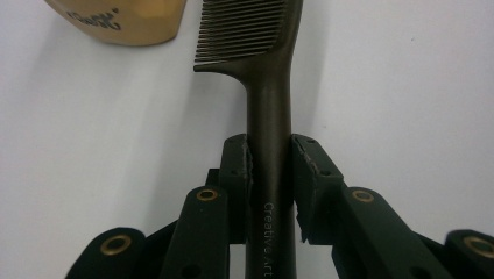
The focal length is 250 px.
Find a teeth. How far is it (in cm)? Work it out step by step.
Pixel: (241, 29)
Opposite edges: (199, 31), (280, 31)
Apparent size = 280 − 199 = 81 px
Actual size ≈ 3.5 cm
Depth = focal length × actual size ÷ apparent size = 250 × 3.5 ÷ 81 = 10.8 cm
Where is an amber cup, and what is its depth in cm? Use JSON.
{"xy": [119, 20], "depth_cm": 14.2}
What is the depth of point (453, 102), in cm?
13.6
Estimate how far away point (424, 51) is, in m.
0.144
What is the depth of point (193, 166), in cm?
15.3
